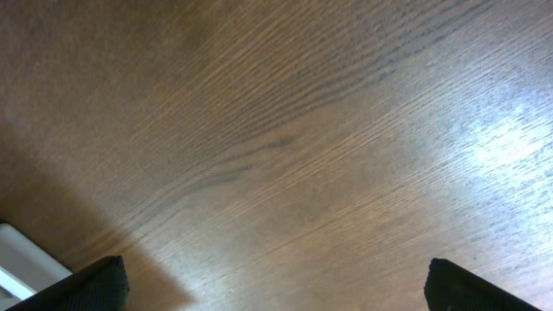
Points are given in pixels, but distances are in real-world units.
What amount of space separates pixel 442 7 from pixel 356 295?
0.239 metres

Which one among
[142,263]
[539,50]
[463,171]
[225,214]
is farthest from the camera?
[142,263]

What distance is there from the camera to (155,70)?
0.200 m

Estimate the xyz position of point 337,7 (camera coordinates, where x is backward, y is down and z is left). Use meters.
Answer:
(-0.176, -0.083, -0.034)

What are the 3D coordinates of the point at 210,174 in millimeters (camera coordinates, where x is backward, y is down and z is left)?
(-235, 14, 49)

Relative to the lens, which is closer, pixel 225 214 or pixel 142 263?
pixel 225 214

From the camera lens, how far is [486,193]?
226 millimetres

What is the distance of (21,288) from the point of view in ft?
0.773

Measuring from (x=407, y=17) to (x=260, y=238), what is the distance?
0.190 metres

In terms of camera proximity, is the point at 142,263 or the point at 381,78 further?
the point at 142,263

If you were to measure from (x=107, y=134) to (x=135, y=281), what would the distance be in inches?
6.15

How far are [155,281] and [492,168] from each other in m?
0.298

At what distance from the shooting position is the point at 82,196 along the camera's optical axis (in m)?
0.255

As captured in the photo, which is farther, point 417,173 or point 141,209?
point 141,209

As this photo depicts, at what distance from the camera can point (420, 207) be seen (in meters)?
0.236

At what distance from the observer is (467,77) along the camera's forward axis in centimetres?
18.9

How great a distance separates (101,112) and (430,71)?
21.6 cm

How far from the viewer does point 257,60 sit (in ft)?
0.634

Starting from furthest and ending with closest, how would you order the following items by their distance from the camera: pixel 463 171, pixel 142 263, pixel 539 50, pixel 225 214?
1. pixel 142 263
2. pixel 225 214
3. pixel 463 171
4. pixel 539 50

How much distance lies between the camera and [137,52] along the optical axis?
0.643ft

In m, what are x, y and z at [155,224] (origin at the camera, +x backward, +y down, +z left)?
(-0.263, 0.058, 0.101)

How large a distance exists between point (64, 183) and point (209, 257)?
0.133 metres

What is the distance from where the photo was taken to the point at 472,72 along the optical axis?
18.7cm
